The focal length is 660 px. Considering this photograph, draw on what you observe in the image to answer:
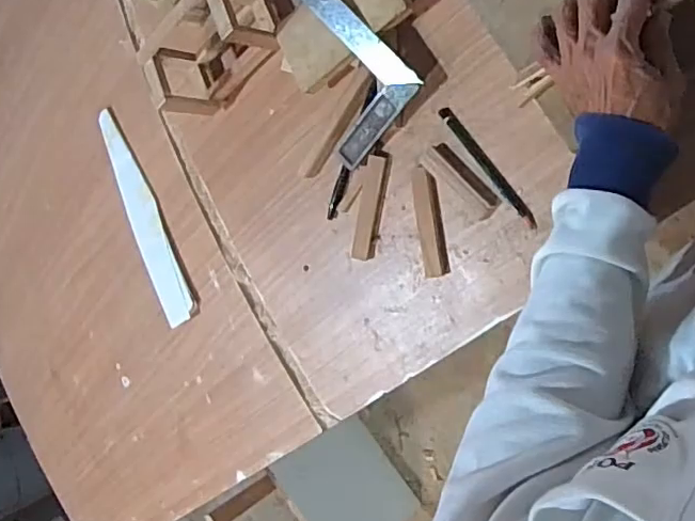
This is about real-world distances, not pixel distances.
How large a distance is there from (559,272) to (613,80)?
13.3cm

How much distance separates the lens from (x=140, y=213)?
0.840 meters

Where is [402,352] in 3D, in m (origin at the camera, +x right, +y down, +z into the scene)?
(0.052, 0.089, 0.645)

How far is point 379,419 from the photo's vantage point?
5.321 feet

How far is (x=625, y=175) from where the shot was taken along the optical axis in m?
0.421

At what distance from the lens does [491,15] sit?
503 millimetres

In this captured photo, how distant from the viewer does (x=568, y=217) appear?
420 millimetres

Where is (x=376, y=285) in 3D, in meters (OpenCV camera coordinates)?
(0.029, 0.024, 0.649)

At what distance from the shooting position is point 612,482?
0.257 meters

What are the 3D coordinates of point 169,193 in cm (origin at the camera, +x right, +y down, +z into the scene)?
(-23.0, -7.9, 81.1)

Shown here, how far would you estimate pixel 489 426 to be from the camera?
0.380 m

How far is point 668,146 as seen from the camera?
1.318ft

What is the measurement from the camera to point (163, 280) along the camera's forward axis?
0.827 meters
